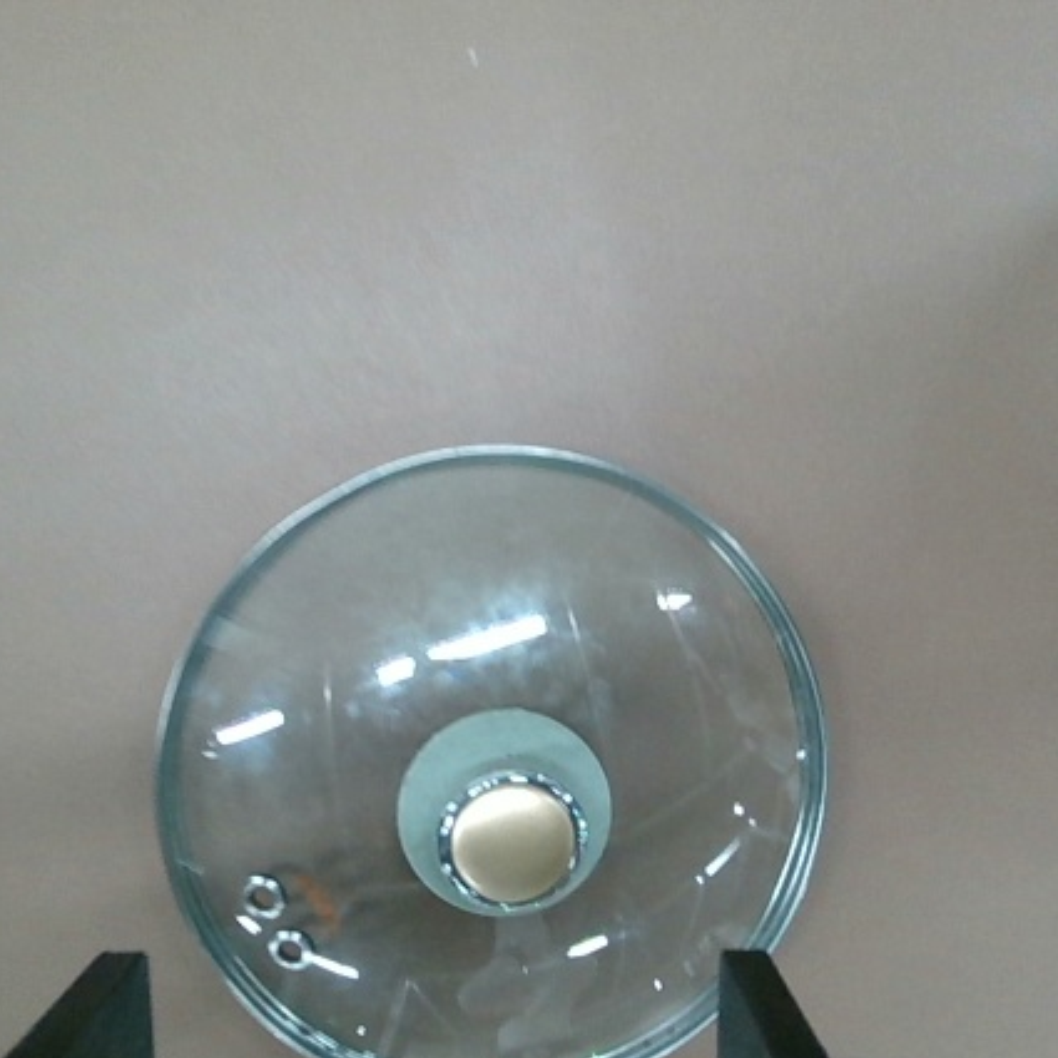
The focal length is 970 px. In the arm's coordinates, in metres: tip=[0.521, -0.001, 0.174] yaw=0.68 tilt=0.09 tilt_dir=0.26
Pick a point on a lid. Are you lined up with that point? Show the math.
Lid: at (494, 728)
Where the gripper would land: (431, 772)
Error right in the picture ≈ 0.019 m
Error up in the picture ≈ 0.012 m
Picture right, in the arm's axes = (cos(yaw), sin(yaw)) = (cos(0.68), sin(0.68)) = (0.778, 0.629)
Picture up, in the arm's axes = (-sin(yaw), cos(yaw)) = (-0.629, 0.778)
Move = error right · picture right + error up · picture up = 0.019 · (0.778, 0.629) + 0.012 · (-0.629, 0.778) = (0.007, 0.021) m
Target = tip + move = (0.521, -0.001) + (0.007, 0.021) = (0.528, 0.020) m
Distance to move = √(0.007² + 0.021²) = 0.022 m
Lined up (within 0.02 m)? 0.022 ≥ 0.02, so no
